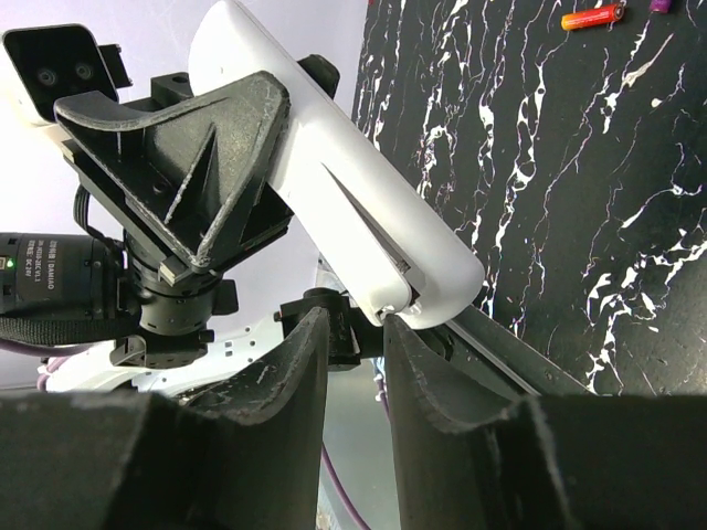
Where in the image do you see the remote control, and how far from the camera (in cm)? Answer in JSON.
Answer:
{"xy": [331, 188], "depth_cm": 14.9}

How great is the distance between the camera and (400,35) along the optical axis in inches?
21.39

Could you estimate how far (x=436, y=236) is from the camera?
0.145 meters

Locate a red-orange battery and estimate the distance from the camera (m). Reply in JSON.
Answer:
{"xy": [592, 17], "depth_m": 0.296}

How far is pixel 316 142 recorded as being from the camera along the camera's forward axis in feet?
0.483

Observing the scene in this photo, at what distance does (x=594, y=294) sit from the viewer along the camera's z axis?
12.09 inches

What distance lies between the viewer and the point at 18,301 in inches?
8.73

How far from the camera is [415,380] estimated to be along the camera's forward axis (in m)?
0.087

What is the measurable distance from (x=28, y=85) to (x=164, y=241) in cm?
10.6

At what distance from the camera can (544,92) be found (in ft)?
1.130

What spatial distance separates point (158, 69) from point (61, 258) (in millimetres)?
465

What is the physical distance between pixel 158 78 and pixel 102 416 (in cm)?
23.2

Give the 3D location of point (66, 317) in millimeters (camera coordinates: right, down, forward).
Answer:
(-162, 27, 238)

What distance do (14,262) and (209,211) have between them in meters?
0.126

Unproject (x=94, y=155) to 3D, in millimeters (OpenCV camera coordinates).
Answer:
(-113, -49, 183)

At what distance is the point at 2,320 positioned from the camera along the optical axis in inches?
8.83

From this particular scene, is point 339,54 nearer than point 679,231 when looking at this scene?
No

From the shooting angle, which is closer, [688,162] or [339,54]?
[688,162]

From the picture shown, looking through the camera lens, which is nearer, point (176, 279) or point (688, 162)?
point (176, 279)
